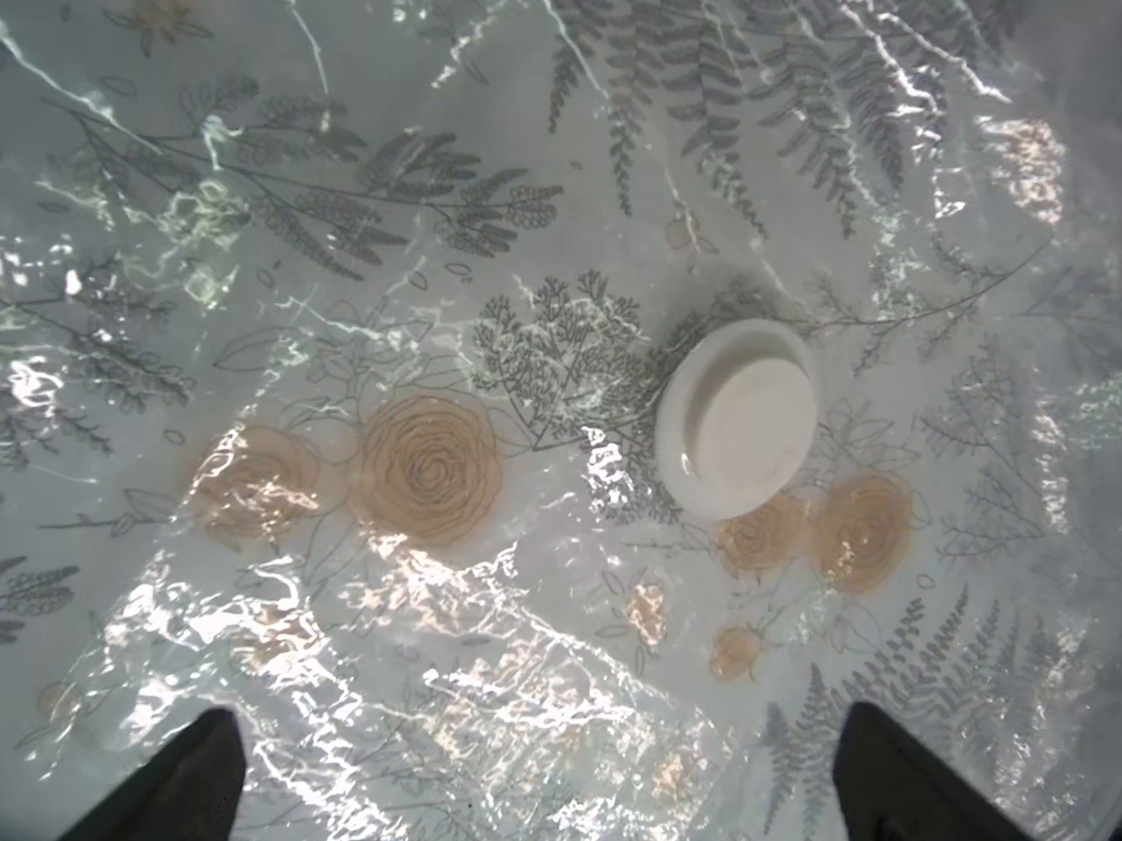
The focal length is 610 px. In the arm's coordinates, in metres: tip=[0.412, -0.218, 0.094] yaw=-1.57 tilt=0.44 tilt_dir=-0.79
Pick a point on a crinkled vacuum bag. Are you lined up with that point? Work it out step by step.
Crinkled vacuum bag: at (215, 205)
Going straight down, the gripper lands at: (441, 543)
Offset right in the picture ≈ -0.049 m
Offset up in the picture ≈ 0.081 m
Picture right, in the arm's axes = (cos(yaw), sin(yaw)) = (cos(-1.57), sin(-1.57)) = (0.001, -1.000)
Picture up, in the arm's axes = (-sin(yaw), cos(yaw)) = (1.000, 0.001)
Move = offset right × picture right + offset up × picture up = -0.049 × (0.001, -1.000) + 0.081 × (1.000, 0.001) = (0.081, 0.049) m
New position = tip + move = (0.412, -0.218) + (0.081, 0.049) = (0.493, -0.169) m
Length of the move = √(0.081² + 0.049²) = 0.095 m
Lined up (within 0.02 m)? 0.095 ≥ 0.02, so no
